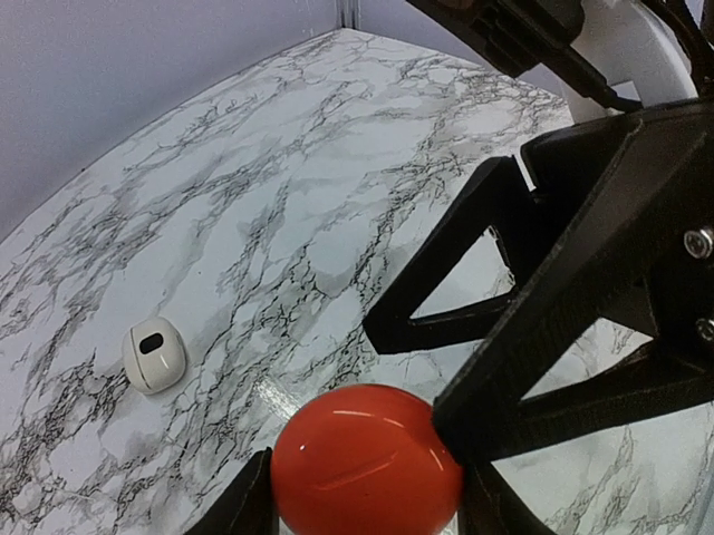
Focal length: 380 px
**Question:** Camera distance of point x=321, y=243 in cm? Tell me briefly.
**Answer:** About 29.6 cm.

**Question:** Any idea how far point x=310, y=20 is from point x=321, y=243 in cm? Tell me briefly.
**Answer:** Roughly 52.5 cm.

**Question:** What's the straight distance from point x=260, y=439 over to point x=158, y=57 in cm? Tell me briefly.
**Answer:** approx 51.1 cm

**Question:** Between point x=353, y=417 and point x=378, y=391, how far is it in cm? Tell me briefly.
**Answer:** About 1.0 cm, straight-line.

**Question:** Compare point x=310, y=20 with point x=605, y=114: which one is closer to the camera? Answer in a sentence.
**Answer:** Point x=605, y=114 is in front.

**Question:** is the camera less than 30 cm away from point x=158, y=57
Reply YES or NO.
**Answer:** NO

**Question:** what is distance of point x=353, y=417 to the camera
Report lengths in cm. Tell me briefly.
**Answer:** Approximately 8.0 cm.

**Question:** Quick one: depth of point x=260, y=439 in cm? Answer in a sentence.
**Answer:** The camera is 21.1 cm from point x=260, y=439.

